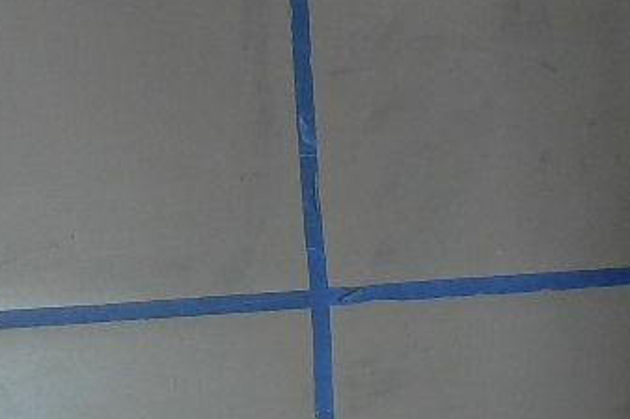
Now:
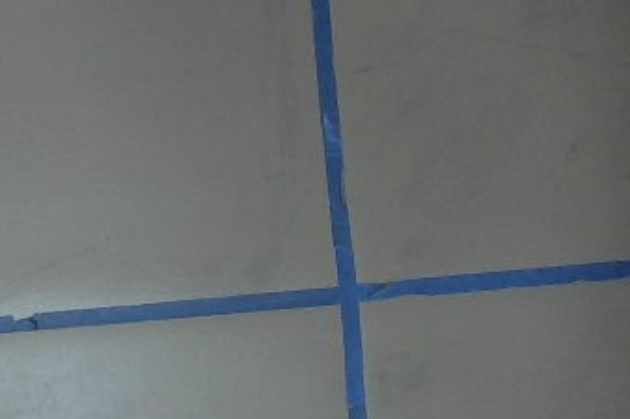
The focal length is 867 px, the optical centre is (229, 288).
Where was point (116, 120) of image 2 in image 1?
[85, 112]
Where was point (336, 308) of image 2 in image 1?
[307, 311]
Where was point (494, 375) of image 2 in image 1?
[463, 382]
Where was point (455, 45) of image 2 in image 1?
[431, 52]
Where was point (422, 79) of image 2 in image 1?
[397, 83]
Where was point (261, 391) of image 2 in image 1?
[228, 396]
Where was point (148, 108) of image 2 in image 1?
[119, 102]
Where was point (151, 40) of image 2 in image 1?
[125, 31]
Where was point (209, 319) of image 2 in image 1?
[176, 321]
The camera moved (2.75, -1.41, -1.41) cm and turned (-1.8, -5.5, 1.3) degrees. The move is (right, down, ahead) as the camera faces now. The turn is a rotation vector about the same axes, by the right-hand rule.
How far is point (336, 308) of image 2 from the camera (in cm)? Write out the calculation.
Match in image 1: (307, 311)
Lens distortion: small
With the camera's turn undone = (307, 311) rotated by (1.8, 5.5, -1.3) degrees = (392, 281)
Shift in x = 392 - 336 = 56 px
Pixels from centre = 392 - 229 = 163 px
Depth = (focal length * move right - pixels from centre * move ahead) / shift = (867 * 2.75 - 163 * (-1.41)) / 56 = (2384.25 - (-229.83)) / 56 = 2614.08 / 56 = 46.7 cm
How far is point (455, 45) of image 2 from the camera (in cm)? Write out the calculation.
Match in image 1: (431, 52)
Lens distortion: small
With the camera's turn undone = (431, 52) rotated by (1.8, 5.5, -1.3) degrees = (517, 10)
Shift in x = 517 - 455 = 62 px
Pixels from centre = 517 - 229 = 288 px
Depth = (focal length * move right - pixels from centre * move ahead) / shift = (867 * 2.75 - 288 * (-1.41)) / 62 = (2384.25 - (-406.08)) / 62 = 2790.33 / 62 = 45.0 cm
